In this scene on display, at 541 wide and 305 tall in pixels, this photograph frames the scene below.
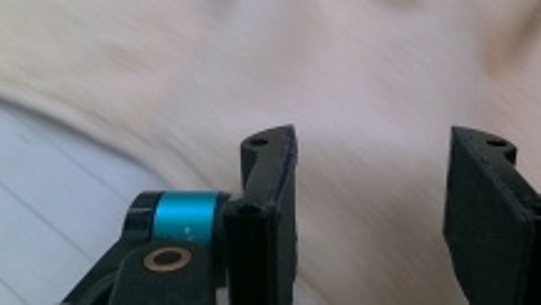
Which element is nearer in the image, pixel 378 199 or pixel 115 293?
pixel 115 293

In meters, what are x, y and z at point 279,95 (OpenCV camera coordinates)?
(0.003, -0.020, 0.190)

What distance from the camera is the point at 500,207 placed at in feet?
0.258

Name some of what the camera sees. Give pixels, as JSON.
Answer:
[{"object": "towel", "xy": [487, 8]}]

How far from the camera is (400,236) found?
15.4 cm

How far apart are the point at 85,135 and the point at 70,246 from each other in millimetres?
44

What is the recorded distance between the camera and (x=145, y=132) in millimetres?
193

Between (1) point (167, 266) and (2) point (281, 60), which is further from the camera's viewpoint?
(2) point (281, 60)

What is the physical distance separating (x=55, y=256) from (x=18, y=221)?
1.8 cm

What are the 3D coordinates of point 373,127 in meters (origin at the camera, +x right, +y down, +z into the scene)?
(0.034, -0.008, 0.173)

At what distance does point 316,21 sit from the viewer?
0.212 meters

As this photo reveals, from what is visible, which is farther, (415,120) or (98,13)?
(98,13)

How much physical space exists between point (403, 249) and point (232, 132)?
6.9cm

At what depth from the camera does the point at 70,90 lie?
0.677 feet

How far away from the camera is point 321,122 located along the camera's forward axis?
17.8cm

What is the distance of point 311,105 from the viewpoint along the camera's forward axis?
18.5 centimetres

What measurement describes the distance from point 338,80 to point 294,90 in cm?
1.7

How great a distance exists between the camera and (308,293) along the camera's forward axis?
151 millimetres
